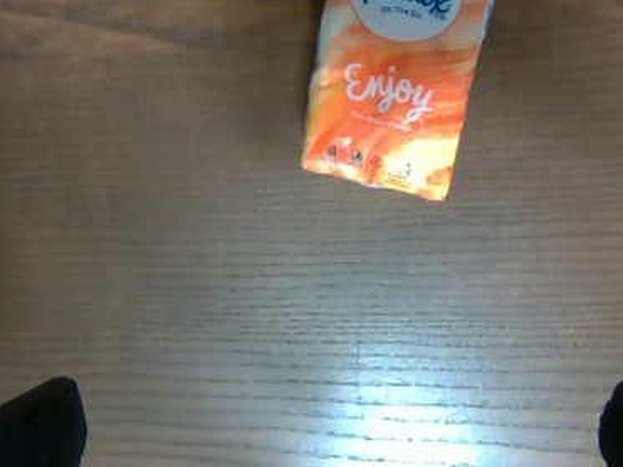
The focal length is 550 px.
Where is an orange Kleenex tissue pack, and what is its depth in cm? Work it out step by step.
Location: (397, 76)
Edge pixels: (316, 55), (469, 93)
Span in pixels = √((469 - 316)² + (93 - 55)²) = 158 px
Actual span ≈ 5.2 cm
Depth = focal length × actual span / span in pixels = 550 × 5.2 / 158 = 18.1 cm
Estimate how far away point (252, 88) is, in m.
0.211
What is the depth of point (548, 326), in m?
0.219
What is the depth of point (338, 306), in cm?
22.2
